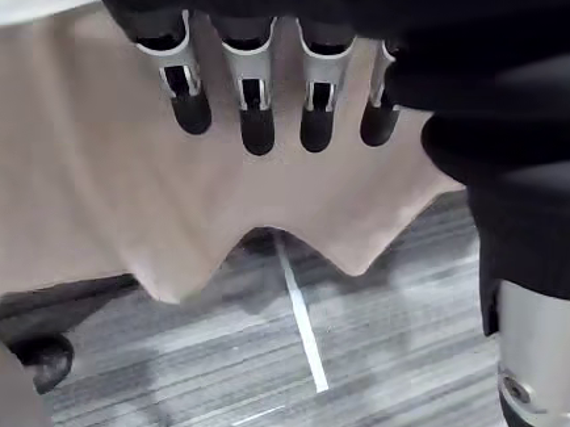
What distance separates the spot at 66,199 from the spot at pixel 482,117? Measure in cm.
16.3
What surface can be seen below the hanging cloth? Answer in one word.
Floor
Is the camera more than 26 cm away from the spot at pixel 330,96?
Nope.
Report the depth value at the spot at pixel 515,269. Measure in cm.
6.8
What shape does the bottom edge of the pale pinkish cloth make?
wavy, with pointed dips
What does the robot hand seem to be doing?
It seems to be handling a hanging piece of pale pinkish cloth.
